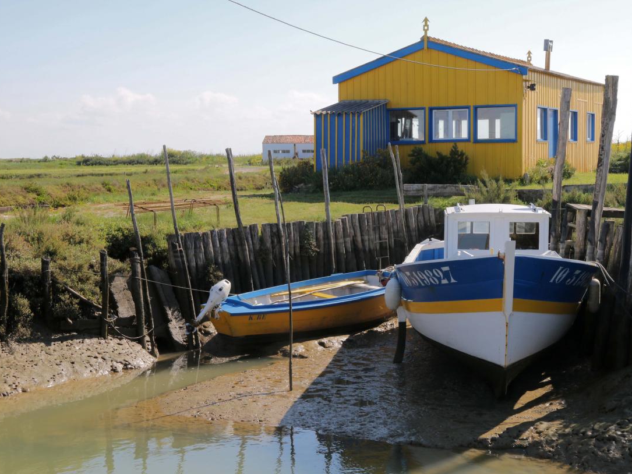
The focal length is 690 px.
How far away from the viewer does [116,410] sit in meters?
10.3

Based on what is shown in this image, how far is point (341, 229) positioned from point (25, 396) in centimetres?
775

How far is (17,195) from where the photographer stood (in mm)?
26648

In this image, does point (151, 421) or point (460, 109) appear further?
point (460, 109)

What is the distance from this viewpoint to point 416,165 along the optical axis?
79.5 feet

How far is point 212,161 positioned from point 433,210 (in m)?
45.6

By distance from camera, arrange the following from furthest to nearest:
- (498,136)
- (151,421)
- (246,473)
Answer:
(498,136), (151,421), (246,473)

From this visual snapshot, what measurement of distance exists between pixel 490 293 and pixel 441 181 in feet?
48.8

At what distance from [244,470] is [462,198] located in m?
12.3

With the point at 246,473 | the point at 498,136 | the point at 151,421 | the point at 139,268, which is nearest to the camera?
the point at 246,473

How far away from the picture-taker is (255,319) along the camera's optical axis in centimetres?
1273

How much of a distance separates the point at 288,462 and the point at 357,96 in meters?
19.6

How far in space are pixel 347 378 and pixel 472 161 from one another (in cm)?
1523

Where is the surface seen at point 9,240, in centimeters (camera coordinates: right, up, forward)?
(-588, -6, 1320)

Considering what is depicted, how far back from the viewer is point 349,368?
457 inches

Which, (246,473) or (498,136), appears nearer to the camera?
(246,473)

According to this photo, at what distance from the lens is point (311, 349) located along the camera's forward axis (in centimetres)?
1283

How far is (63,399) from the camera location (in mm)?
10764

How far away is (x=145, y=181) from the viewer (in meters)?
34.2

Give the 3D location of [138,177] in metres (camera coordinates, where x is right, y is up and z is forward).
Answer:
(-9.41, 3.17, 36.60)

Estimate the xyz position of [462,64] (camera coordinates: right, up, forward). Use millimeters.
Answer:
(5153, 6062, 24154)

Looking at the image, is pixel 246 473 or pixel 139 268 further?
pixel 139 268

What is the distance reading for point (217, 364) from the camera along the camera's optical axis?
12.5 m
